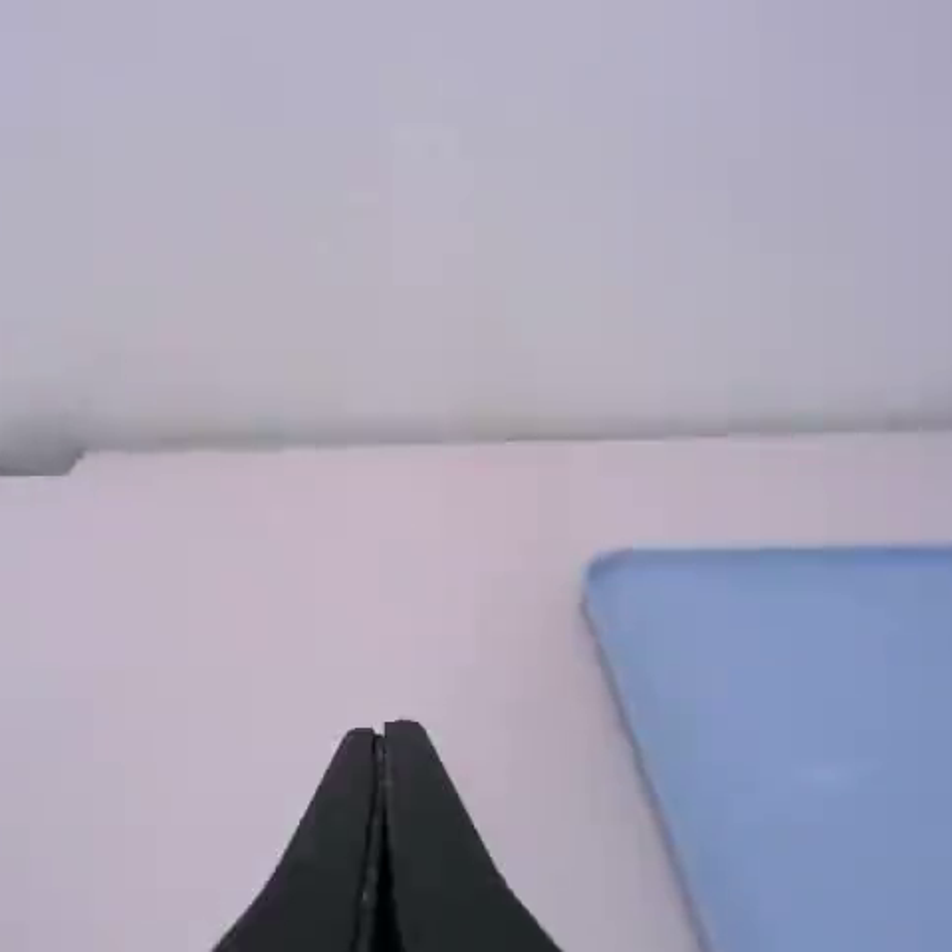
To line up with the blue tray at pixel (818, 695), the gripper must shift right.
Looking through the camera, the blue tray is about three hundred fifty-five millimetres away.
